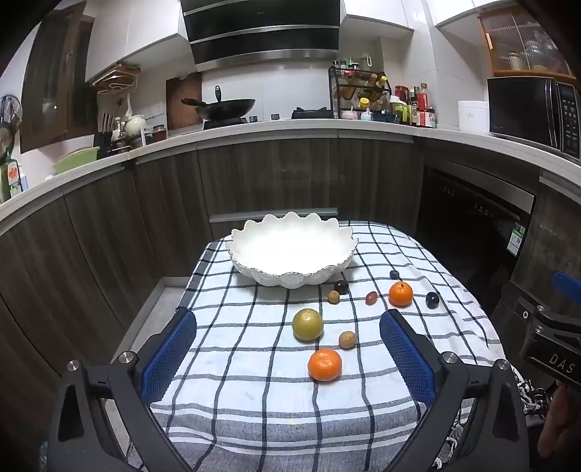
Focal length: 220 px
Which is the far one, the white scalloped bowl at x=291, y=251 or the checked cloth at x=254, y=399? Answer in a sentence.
The white scalloped bowl is deeper.
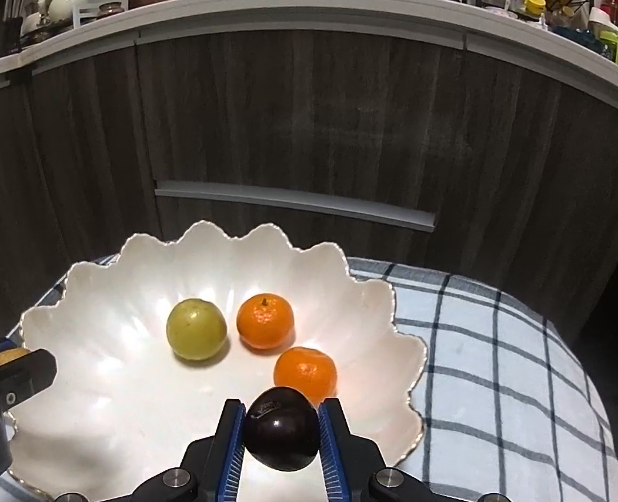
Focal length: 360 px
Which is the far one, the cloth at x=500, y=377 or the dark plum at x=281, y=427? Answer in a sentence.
The cloth is deeper.
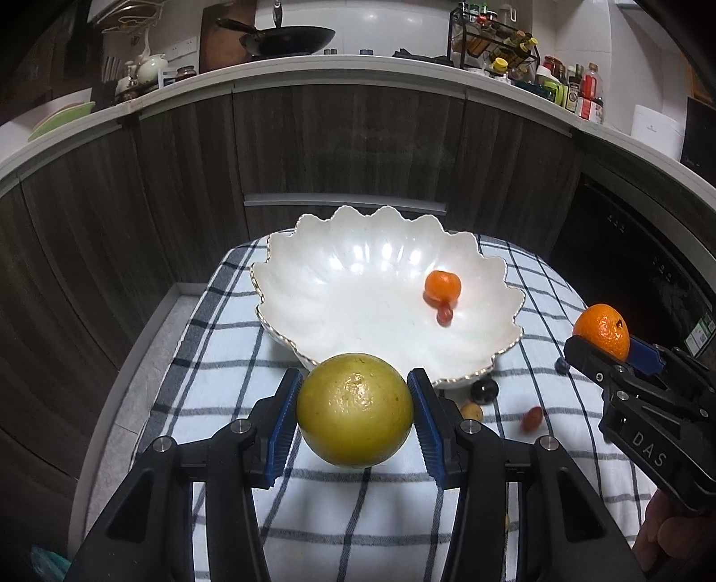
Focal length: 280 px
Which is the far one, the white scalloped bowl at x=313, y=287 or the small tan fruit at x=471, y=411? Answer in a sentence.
The white scalloped bowl is deeper.
